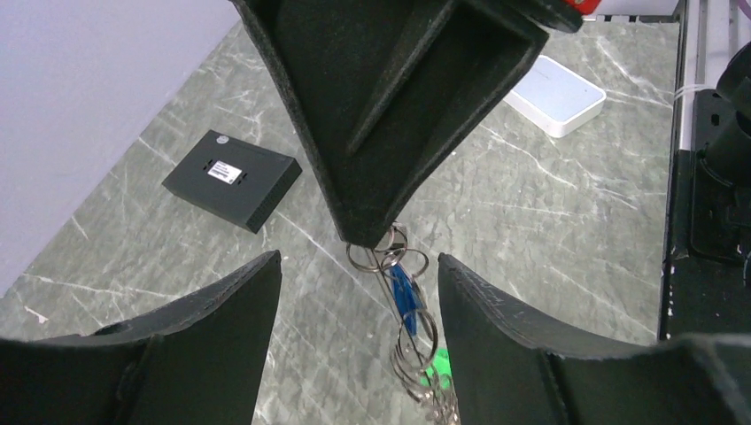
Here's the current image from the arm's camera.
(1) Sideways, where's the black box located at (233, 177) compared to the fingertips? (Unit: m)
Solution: 0.170 left
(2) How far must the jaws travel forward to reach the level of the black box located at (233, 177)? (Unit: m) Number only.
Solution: 0.250
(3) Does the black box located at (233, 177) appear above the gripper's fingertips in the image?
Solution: yes
